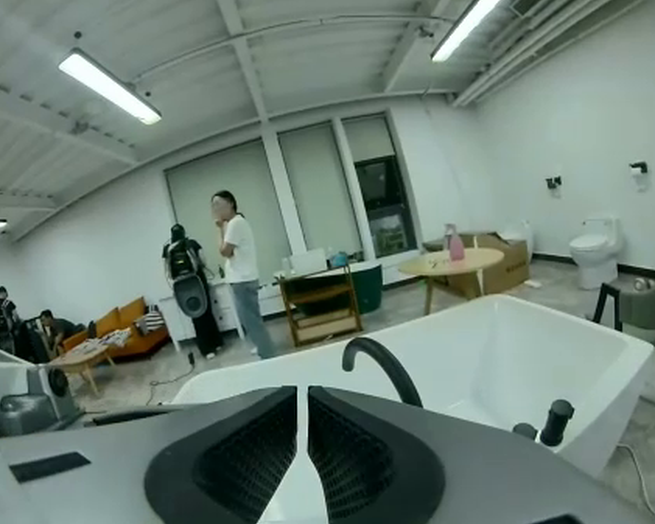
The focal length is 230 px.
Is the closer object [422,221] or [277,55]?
[277,55]

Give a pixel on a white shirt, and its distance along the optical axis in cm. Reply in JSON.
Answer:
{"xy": [234, 268], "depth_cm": 175.4}

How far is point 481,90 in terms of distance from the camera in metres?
2.54

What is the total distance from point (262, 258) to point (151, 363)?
1.91 m

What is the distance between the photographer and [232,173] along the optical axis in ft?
9.61

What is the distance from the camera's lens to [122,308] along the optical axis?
2.63 metres

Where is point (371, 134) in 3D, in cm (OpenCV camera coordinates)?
(64.6, -183.0, 317.0)

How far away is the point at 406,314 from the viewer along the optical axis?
7.697 ft

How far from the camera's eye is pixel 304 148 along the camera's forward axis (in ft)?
10.03

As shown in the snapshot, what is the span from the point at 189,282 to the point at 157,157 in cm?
209.4

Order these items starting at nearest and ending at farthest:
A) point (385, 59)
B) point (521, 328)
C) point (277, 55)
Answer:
point (521, 328)
point (277, 55)
point (385, 59)

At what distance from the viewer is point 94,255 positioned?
8.553ft

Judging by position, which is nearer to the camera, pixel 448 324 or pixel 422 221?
pixel 448 324

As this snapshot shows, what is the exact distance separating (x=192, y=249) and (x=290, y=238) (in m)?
1.22

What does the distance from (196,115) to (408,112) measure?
283.7 centimetres

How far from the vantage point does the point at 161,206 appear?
2.75 meters

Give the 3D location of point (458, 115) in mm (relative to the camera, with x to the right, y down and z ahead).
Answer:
(2017, -2219, 3088)

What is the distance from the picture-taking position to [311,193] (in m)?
3.12
